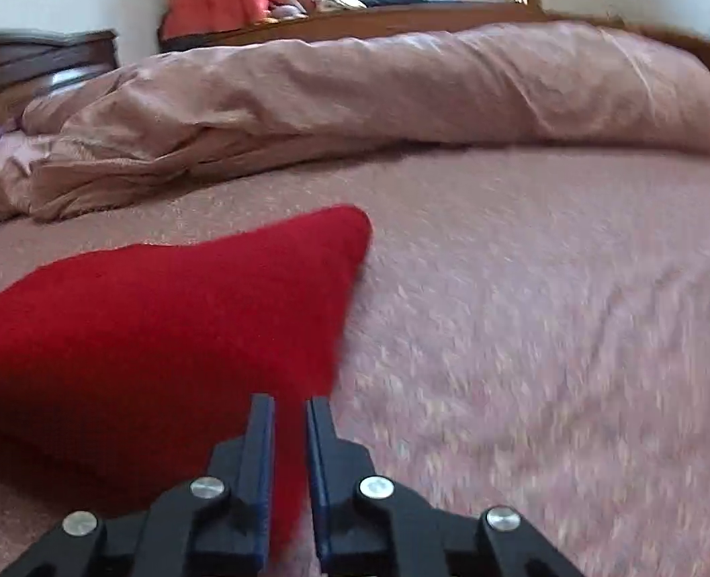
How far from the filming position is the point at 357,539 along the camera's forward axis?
0.220 ft

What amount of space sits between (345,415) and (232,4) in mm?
2568

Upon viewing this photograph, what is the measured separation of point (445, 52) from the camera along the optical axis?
1.642 ft

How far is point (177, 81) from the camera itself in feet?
1.783

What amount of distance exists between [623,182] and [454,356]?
0.387 metres

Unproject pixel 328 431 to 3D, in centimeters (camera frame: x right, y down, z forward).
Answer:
(-0.6, 3.6, 9.9)

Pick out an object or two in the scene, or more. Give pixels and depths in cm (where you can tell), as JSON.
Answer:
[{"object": "garment", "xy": [126, 340]}, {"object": "rumpled pink duvet", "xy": [368, 91], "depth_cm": 49.7}]

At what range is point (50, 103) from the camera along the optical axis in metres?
0.871

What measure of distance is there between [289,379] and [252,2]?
250.0 cm

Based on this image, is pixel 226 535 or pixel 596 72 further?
pixel 596 72

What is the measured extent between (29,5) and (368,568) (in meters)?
2.142

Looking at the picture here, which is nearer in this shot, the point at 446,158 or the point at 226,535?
the point at 226,535

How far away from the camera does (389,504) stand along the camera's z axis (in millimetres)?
72

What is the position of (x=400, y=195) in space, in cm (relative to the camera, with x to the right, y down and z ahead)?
(5.1, -10.1, 44.3)

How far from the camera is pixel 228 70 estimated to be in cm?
50.6

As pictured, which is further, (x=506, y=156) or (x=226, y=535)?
(x=506, y=156)

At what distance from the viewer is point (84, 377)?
0.408 feet

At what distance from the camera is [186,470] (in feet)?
0.448
